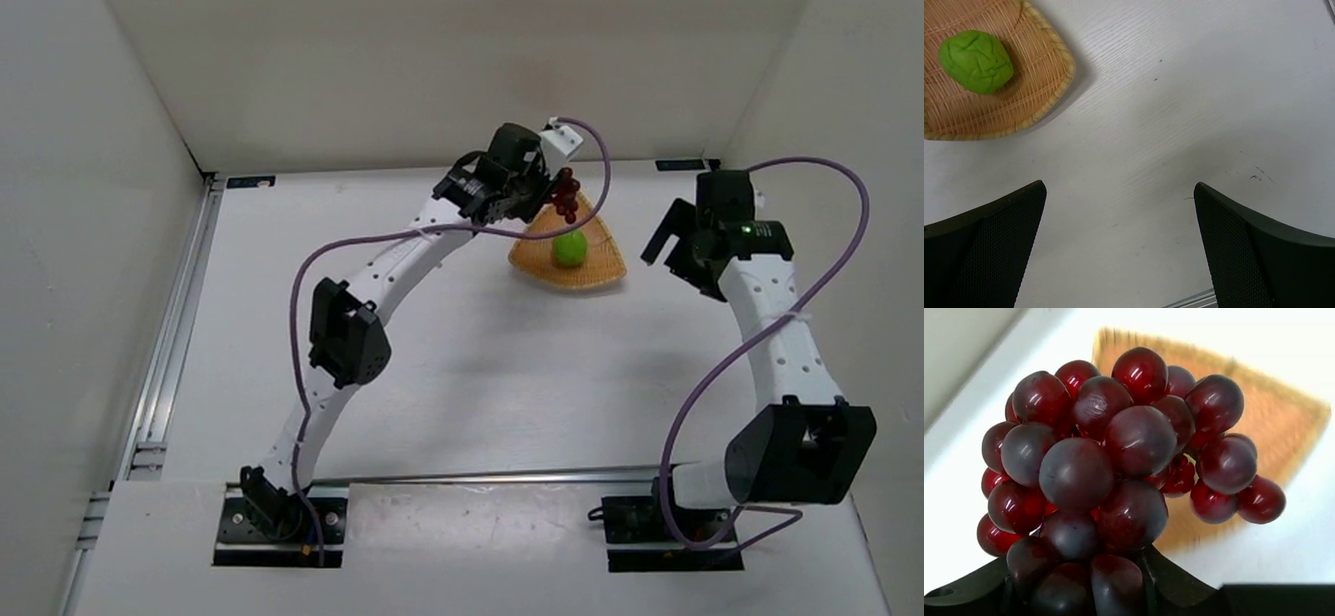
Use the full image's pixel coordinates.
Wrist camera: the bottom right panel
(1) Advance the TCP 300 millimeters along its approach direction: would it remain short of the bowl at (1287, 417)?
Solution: no
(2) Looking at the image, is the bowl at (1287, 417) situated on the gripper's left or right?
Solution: right
